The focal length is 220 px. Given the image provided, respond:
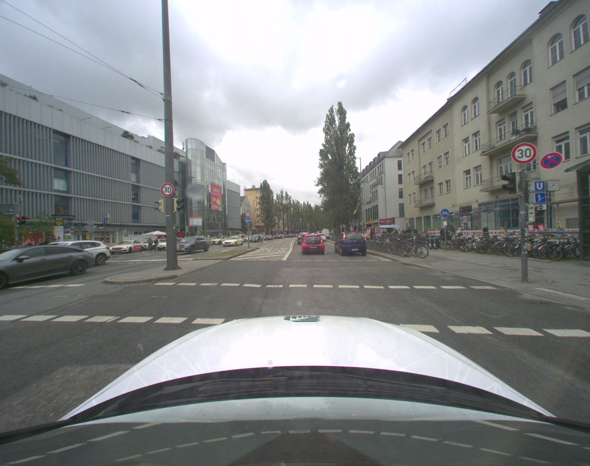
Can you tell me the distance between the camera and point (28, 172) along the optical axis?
29.7m

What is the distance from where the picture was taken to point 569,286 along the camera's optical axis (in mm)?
5536

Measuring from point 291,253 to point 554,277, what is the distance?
1360 centimetres

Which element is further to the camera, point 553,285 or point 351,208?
point 351,208

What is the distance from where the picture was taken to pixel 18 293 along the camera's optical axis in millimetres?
7063

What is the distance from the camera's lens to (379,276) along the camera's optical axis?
7632 millimetres

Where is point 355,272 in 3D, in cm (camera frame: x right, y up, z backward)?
(215, -153, -837)

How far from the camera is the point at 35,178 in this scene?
99.5ft

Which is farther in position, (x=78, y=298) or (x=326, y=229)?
(x=326, y=229)

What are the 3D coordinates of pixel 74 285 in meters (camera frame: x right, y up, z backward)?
(-7.85, -1.87, -7.71)

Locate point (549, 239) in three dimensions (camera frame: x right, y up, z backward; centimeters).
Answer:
(1234, -40, -1088)

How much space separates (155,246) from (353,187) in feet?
126

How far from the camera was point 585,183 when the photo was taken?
7952 millimetres

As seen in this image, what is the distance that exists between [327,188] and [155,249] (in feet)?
121

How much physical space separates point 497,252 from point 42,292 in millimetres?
18971

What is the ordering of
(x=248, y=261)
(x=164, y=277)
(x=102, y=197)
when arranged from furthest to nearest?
(x=102, y=197) > (x=248, y=261) > (x=164, y=277)

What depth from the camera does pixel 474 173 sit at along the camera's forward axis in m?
26.0

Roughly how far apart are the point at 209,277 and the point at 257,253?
9964 millimetres

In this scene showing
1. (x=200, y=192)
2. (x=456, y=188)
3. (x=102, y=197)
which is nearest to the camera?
(x=456, y=188)

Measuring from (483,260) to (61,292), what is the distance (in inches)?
624

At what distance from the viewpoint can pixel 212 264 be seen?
11383 mm

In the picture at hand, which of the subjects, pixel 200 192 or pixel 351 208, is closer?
pixel 351 208

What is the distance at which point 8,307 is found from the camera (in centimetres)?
536
